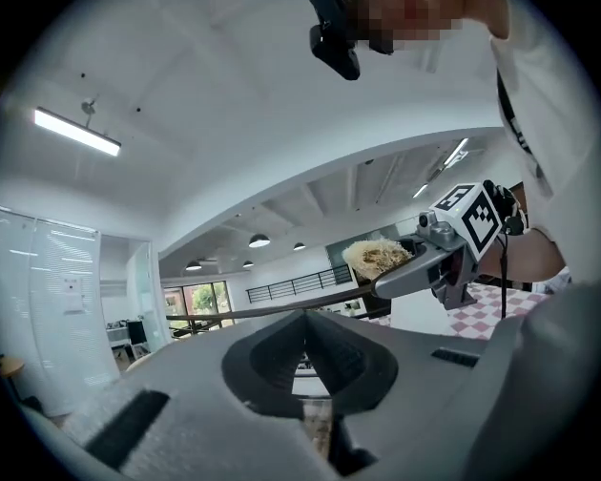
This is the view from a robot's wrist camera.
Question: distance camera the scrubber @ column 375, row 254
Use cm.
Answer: approx. 17.0cm

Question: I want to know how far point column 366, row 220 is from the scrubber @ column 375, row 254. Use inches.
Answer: approx. 305.0in

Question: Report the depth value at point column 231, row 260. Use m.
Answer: approx. 5.846m

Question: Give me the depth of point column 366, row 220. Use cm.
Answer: approx. 707.5cm

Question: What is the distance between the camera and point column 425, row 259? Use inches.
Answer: approx. 5.2in

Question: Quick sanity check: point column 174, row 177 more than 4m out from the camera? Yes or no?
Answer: no

